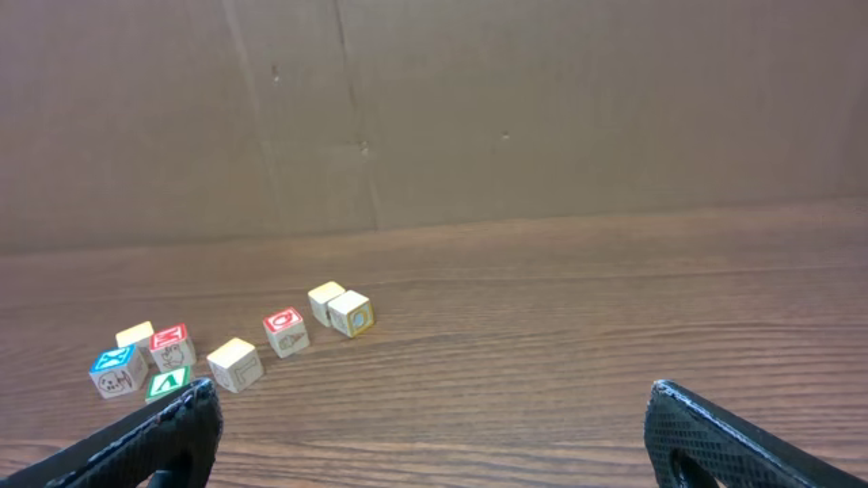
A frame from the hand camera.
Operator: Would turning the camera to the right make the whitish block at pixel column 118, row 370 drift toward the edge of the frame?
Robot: Yes
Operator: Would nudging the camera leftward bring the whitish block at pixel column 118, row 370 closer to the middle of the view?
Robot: Yes
